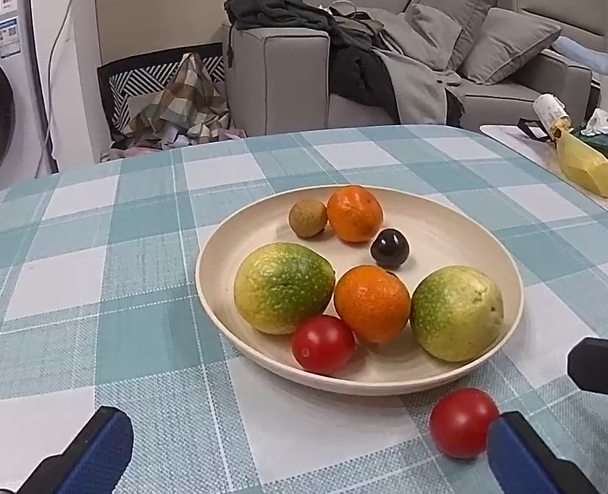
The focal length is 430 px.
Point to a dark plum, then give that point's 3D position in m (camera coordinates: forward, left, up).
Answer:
(388, 249), at (0.271, -0.054, -0.001)

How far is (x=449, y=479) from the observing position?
15.8 cm

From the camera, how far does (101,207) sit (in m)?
0.372

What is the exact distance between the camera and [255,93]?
1.184 m

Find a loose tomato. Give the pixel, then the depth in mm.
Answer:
[463,423], 156 mm

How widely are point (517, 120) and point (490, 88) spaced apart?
5.98 inches

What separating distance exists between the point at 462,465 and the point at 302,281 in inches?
4.57

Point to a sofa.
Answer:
[497,103]

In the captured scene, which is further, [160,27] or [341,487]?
[160,27]

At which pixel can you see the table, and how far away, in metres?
(58, 284), 0.273 metres

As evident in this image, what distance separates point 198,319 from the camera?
24.6 cm

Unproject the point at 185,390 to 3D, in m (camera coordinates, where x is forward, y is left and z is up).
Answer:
(0.201, 0.061, -0.072)

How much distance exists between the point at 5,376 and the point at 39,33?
1205 mm

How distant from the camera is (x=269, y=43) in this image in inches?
39.88

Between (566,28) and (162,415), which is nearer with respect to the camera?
(162,415)

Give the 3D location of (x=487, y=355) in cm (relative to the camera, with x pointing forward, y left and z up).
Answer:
(18.3, -8.7, -5.0)

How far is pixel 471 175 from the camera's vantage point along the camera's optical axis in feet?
1.433

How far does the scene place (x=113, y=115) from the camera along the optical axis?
1.583 m

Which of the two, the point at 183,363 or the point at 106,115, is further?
the point at 106,115

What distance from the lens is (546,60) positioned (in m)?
1.441

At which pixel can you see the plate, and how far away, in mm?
(501, 263), 257 mm

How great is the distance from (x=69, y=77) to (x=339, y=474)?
131.9cm
